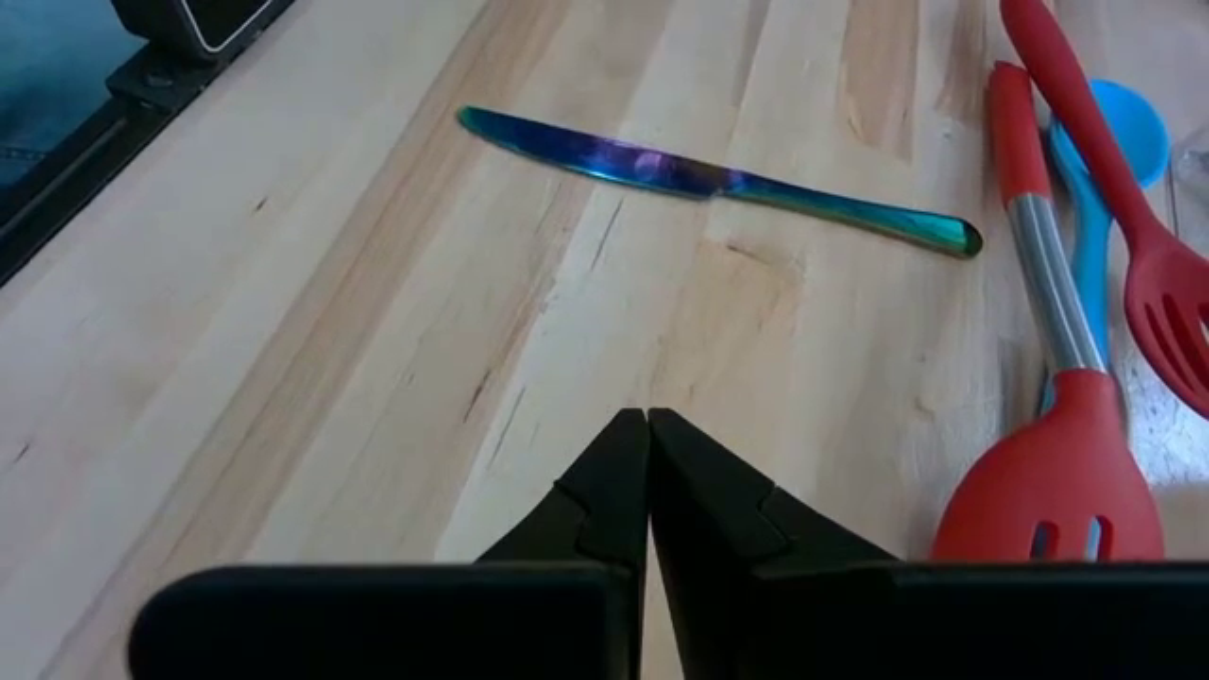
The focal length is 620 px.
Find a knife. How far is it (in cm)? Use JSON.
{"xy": [628, 163], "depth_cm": 24.5}
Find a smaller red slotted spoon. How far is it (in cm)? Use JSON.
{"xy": [1168, 271], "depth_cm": 25.7}
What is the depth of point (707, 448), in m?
0.087
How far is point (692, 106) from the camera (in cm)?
27.2
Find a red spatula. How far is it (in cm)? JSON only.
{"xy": [1051, 501], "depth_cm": 17.6}
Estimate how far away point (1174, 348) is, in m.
0.243
